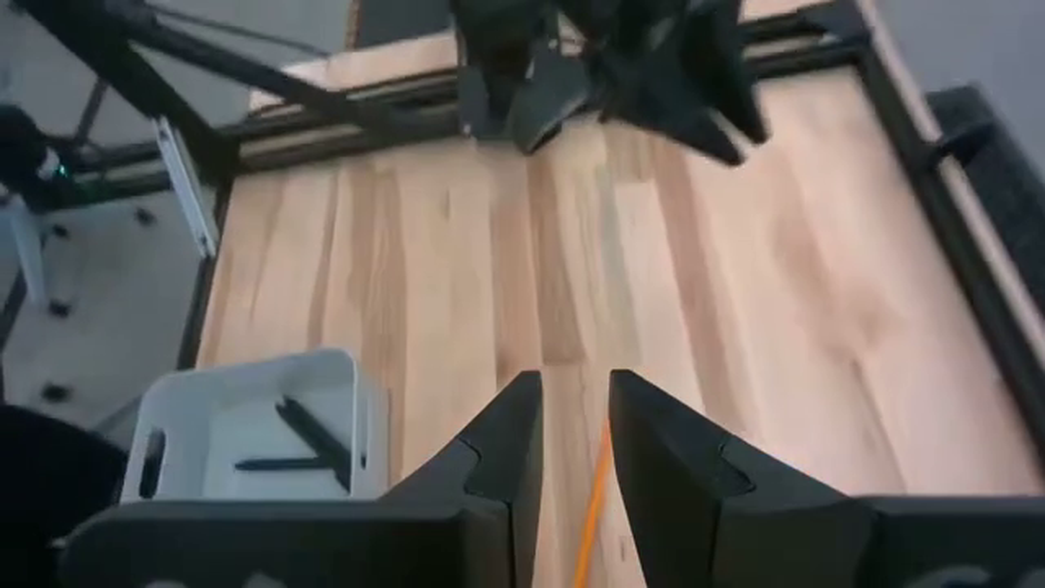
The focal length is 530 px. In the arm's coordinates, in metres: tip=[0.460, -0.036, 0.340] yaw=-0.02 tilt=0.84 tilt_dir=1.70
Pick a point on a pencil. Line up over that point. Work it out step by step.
Pencil: at (590, 513)
Where the gripper would land: (608, 520)
Gap right in the image ~ -0.013 m
Gap up in the image ~ 0.005 m
Image right, in the arm's axes = (cos(yaw), sin(yaw)) = (cos(-0.02), sin(-0.02)) = (1.000, -0.020)
Image up, in the arm's axes = (-sin(yaw), cos(yaw)) = (0.020, 1.000)
Move = gap right * image right + gap up * image up = -0.013 * (1.000, -0.020) + 0.005 * (0.020, 1.000) = (-0.013, 0.005) m
New position = tip + move = (0.460, -0.036) + (-0.013, 0.005) = (0.447, -0.031) m
Distance to move = sqrt((-0.013)**2 + 0.005**2) = 0.014 m
Lined up to begin with (within 0.02 m)? 0.014 < 0.02, so yes
